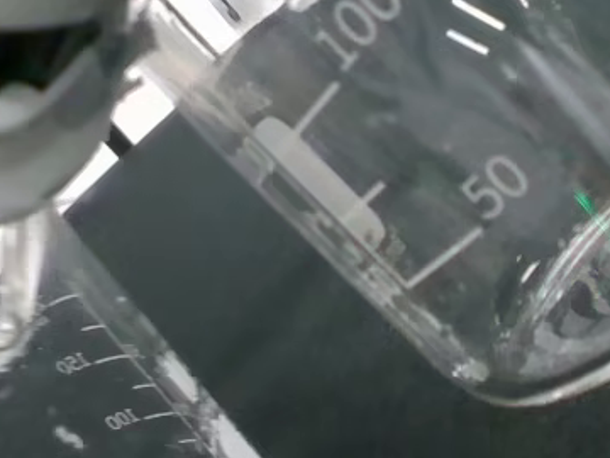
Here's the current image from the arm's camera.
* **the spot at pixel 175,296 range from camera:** 38 cm.
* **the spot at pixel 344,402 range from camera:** 26 cm.
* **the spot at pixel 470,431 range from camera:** 22 cm.
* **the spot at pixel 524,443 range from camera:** 21 cm.
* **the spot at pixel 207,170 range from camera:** 47 cm.
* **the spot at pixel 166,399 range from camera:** 18 cm.
